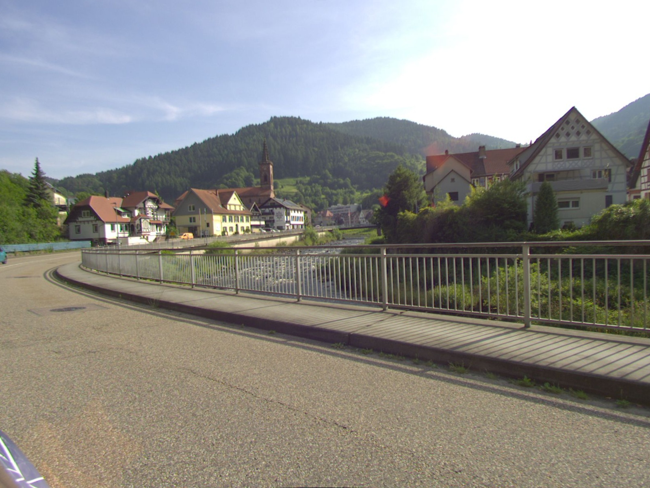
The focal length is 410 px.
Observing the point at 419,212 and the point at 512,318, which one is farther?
the point at 419,212

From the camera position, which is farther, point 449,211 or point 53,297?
point 449,211

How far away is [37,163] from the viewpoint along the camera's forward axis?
7039 centimetres

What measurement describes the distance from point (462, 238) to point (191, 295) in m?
38.3

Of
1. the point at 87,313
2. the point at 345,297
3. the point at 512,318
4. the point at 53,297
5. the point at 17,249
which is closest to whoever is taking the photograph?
the point at 345,297

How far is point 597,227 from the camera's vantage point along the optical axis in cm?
3265

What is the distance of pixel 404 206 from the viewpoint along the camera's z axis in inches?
2066

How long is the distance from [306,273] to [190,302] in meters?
3.27

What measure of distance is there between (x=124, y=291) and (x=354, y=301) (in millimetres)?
9043

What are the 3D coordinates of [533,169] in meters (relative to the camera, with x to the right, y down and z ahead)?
(22.57, -7.84, 43.84)

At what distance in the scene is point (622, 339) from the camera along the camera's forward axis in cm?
2161

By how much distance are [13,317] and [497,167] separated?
7136 cm

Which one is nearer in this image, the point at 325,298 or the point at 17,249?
the point at 325,298

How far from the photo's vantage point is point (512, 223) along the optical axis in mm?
37765

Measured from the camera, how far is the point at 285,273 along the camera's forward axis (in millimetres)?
9184

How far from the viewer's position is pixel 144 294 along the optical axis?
12334 mm

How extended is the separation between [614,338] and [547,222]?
695 inches

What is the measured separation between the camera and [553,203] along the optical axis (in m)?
37.5

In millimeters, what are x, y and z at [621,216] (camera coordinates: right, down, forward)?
(21892, -1938, 29983)

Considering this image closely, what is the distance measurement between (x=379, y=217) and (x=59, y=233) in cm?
6319

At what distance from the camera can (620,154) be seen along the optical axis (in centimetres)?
4109

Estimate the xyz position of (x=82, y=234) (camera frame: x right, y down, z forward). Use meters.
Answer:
(-46.19, -1.88, 77.14)

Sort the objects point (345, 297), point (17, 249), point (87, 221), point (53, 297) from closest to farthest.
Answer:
point (345, 297) < point (53, 297) < point (17, 249) < point (87, 221)
